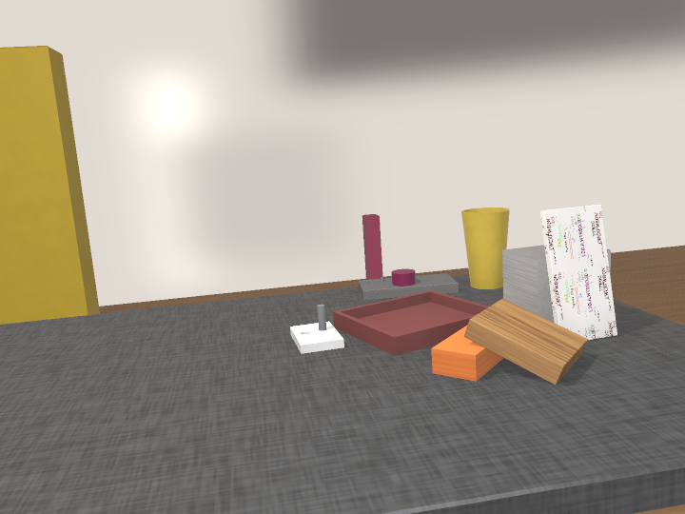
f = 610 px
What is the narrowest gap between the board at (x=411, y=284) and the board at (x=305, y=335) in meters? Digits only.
0.138
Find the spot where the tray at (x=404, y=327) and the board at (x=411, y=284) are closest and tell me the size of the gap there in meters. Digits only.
0.055
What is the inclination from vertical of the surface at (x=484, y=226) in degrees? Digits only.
5
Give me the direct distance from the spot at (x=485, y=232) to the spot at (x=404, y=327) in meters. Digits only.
0.232
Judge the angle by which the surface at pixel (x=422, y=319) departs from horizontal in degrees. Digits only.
0
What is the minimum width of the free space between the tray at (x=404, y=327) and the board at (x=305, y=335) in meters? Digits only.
0.007
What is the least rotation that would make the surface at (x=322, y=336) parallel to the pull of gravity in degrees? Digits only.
89
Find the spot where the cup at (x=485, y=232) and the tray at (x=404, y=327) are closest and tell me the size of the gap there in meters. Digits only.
0.102
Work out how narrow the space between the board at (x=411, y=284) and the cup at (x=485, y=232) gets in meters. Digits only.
0.024
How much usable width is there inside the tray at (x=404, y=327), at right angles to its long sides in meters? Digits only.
0.119
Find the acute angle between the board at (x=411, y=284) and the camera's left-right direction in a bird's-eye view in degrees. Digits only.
4
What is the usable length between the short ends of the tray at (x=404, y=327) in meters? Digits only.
0.137
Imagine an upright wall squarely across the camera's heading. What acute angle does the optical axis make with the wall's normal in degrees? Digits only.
10
